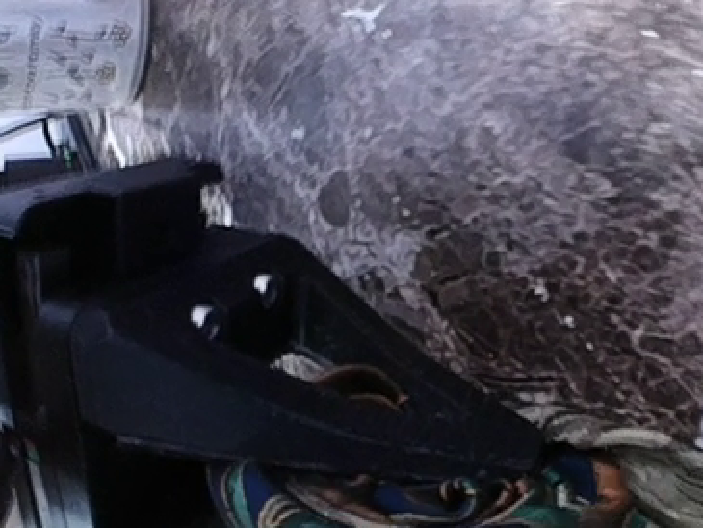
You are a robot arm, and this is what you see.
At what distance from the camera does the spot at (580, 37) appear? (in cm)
10.9 cm

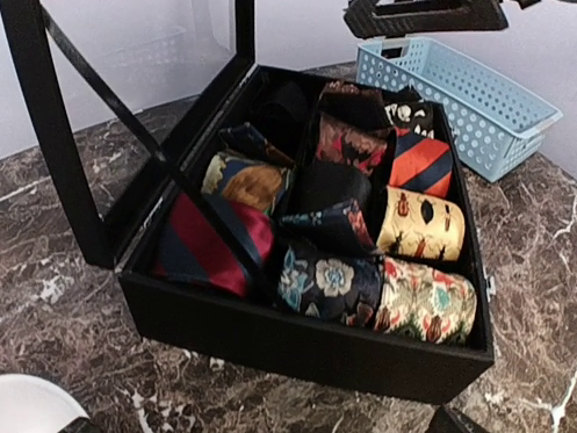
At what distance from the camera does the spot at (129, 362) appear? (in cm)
26.2 cm

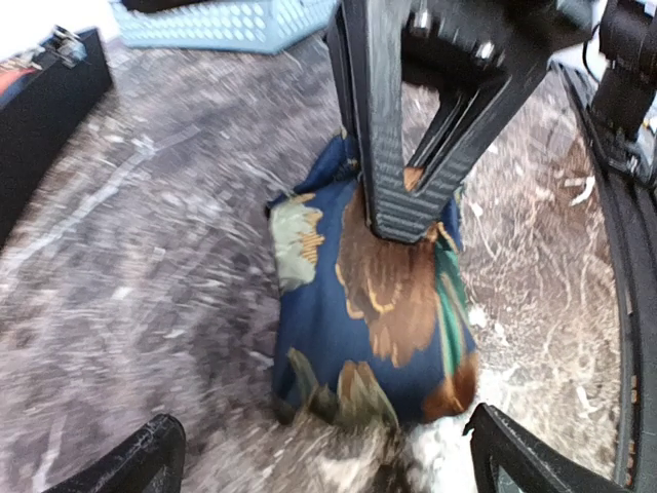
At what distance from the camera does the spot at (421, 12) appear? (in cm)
7.8 cm

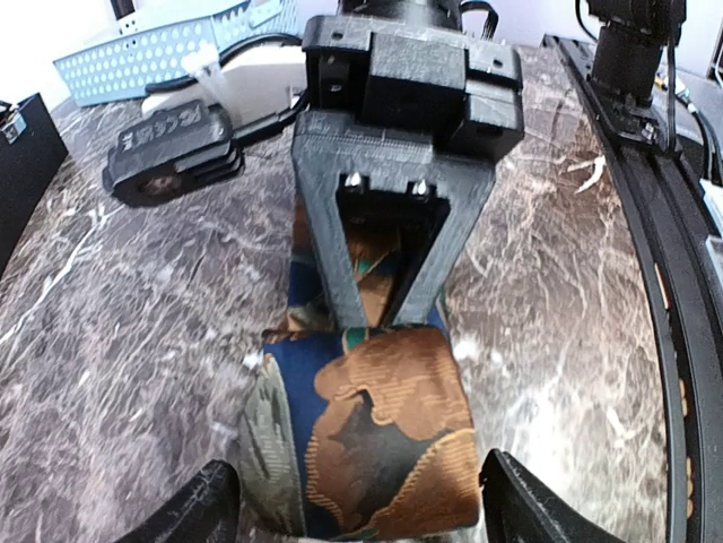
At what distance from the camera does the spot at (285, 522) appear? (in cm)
7.6 cm

